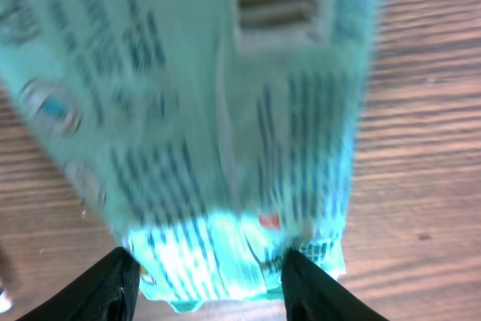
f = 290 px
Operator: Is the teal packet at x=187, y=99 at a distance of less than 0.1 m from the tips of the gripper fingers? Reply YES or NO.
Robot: YES
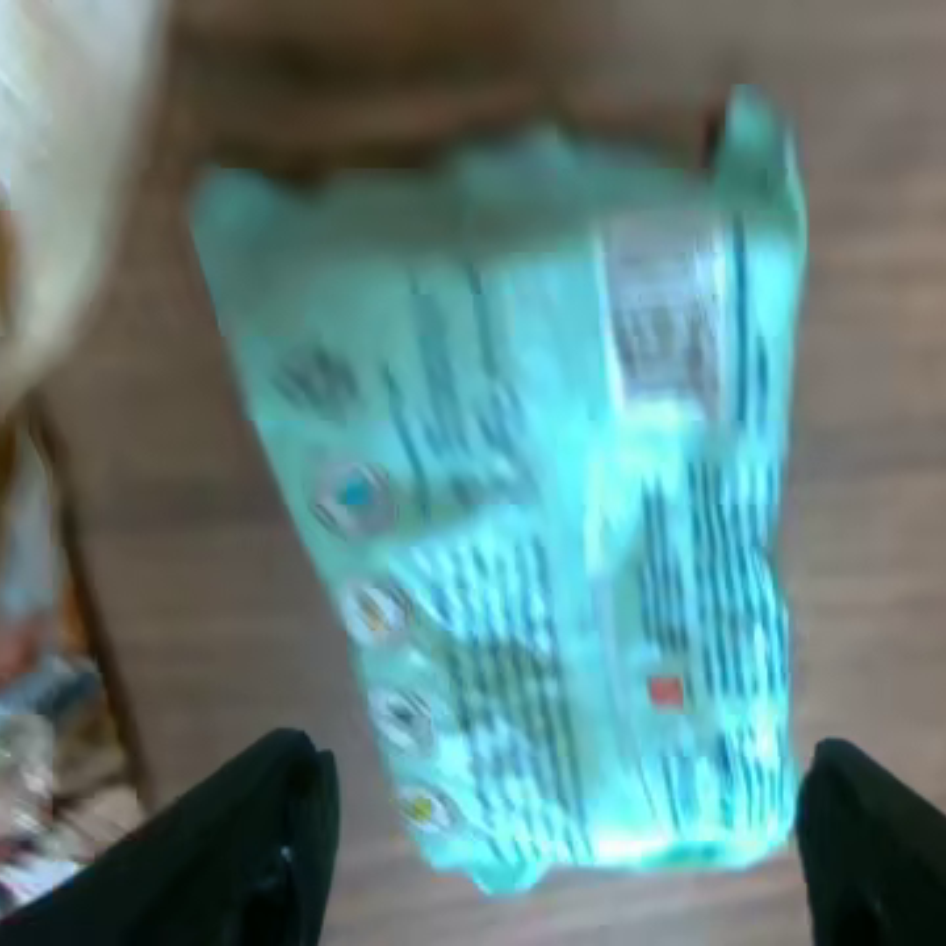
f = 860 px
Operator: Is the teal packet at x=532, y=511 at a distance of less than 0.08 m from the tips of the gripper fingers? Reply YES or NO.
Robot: YES
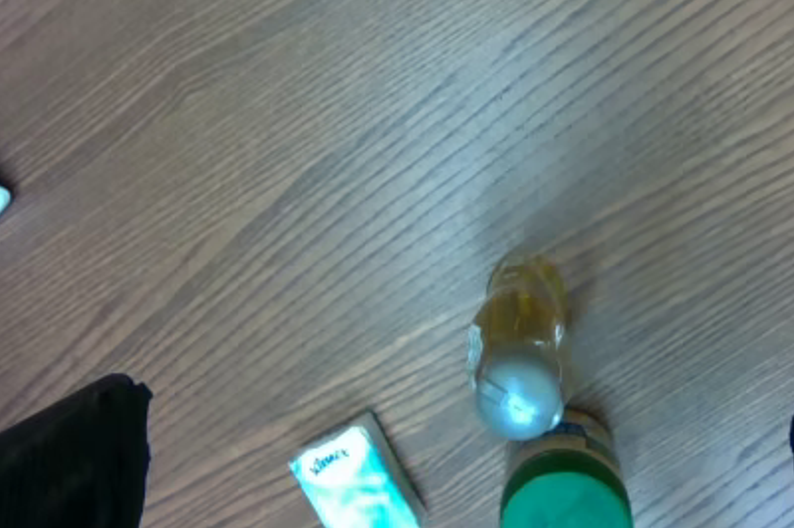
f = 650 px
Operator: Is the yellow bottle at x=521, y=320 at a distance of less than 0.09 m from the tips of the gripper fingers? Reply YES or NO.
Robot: NO
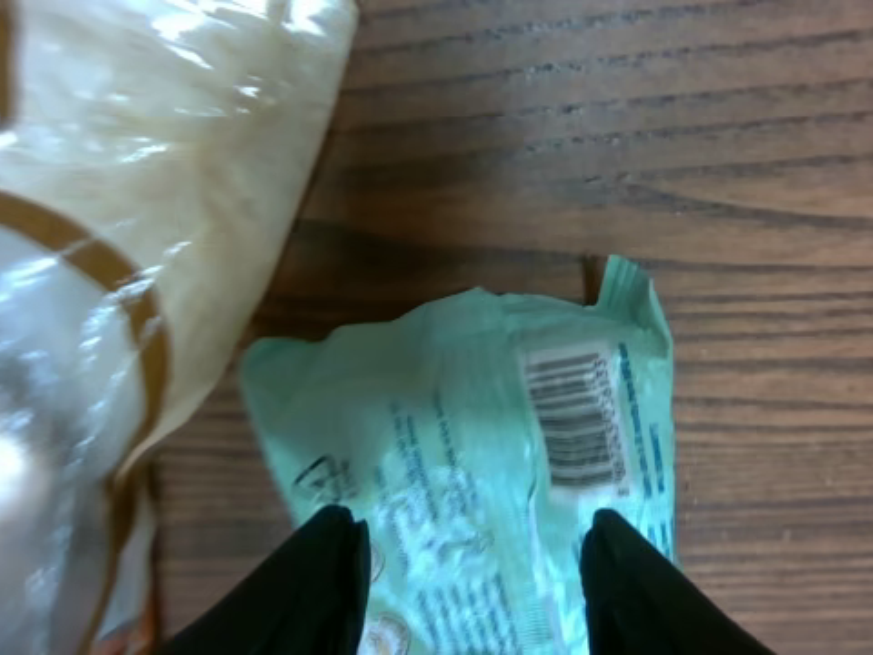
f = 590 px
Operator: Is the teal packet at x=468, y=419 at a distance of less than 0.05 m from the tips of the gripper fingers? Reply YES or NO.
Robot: YES
